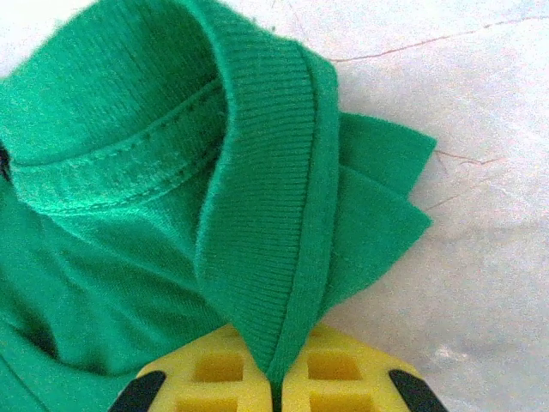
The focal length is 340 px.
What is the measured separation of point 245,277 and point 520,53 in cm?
6.6

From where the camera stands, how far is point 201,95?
0.073m

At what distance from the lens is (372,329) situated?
86 millimetres

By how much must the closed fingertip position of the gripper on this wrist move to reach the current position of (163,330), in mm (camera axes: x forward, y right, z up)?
(9, -34, -3)

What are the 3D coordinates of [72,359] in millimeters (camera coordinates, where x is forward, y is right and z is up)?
(124, -74, -57)

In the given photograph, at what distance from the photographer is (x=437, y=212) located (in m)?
0.073

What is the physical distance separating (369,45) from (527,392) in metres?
0.084

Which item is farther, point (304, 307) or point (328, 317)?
point (328, 317)

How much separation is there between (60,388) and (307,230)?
0.124m

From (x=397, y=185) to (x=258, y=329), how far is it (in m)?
0.042

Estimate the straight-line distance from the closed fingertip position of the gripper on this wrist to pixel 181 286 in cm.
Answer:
3.0

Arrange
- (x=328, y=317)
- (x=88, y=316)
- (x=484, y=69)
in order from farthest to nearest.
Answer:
(x=88, y=316) → (x=328, y=317) → (x=484, y=69)

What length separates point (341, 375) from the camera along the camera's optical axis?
0.072m

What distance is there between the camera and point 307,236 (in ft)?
0.219

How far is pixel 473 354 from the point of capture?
7.7 centimetres

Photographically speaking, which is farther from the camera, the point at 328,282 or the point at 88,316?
the point at 88,316

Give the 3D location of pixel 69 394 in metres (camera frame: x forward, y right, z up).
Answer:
(0.126, -0.076, -0.071)

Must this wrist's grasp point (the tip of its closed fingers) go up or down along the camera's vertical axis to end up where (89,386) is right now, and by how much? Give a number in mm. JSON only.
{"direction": "down", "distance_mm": 30}

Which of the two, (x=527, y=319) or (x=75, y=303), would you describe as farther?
(x=75, y=303)

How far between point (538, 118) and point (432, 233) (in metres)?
0.029

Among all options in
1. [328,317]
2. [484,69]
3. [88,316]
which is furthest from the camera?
[88,316]

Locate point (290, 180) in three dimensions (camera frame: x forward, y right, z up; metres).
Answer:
(0.066, 0.004, 0.005)

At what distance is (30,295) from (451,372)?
0.142m

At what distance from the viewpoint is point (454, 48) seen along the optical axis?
64mm

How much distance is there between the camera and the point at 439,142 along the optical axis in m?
0.069

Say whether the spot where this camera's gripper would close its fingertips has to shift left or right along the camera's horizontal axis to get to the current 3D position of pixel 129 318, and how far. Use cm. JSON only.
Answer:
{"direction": "left", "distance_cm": 4.6}

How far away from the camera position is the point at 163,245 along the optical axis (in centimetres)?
9.1
